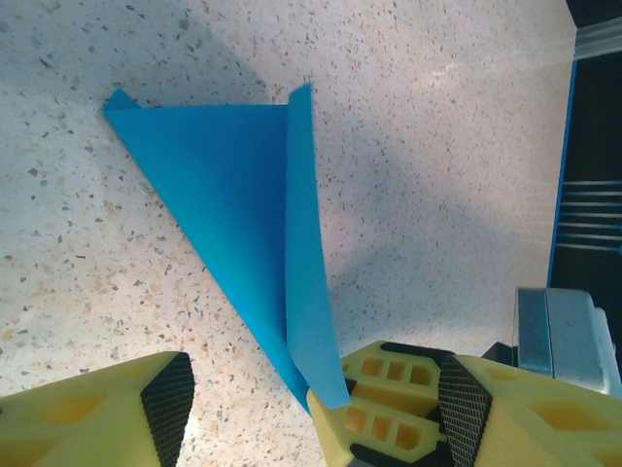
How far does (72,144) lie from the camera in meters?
0.14

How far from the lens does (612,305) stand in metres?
0.58

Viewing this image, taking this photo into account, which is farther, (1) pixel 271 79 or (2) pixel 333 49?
(2) pixel 333 49

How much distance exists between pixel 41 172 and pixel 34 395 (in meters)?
0.09

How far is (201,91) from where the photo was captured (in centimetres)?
17.0

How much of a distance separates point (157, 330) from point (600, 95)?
75.5 cm

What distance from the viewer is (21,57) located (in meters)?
0.12

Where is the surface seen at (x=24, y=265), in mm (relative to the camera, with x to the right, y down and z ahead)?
(-99, 11, 129)

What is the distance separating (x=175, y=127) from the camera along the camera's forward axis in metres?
0.16

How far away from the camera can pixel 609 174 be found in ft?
1.99

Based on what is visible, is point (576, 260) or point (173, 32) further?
point (576, 260)

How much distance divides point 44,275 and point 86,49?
8.4 cm

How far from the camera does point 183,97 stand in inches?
6.47

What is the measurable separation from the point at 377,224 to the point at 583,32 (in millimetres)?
623

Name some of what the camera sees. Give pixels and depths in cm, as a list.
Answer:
- folded paper (228,186): 17.6 cm

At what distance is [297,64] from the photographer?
209mm

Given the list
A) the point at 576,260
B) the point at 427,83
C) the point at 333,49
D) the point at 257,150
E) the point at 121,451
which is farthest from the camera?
the point at 576,260

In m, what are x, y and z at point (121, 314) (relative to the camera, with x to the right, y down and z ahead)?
(-0.077, 0.033, 0.153)
